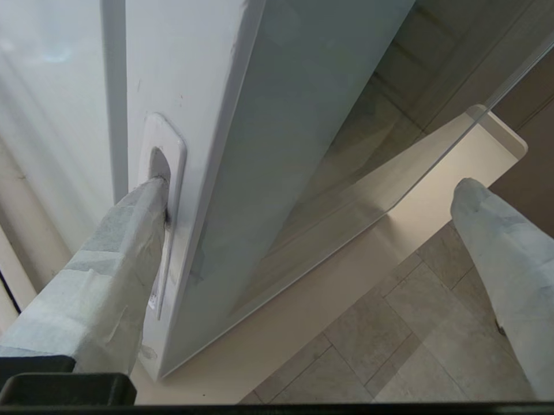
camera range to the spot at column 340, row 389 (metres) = 1.29
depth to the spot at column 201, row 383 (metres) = 0.35
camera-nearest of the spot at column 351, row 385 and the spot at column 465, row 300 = spot at column 351, row 385
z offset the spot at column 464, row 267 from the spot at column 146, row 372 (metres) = 1.39
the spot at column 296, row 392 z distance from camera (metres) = 1.23
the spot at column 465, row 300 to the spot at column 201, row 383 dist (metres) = 1.60
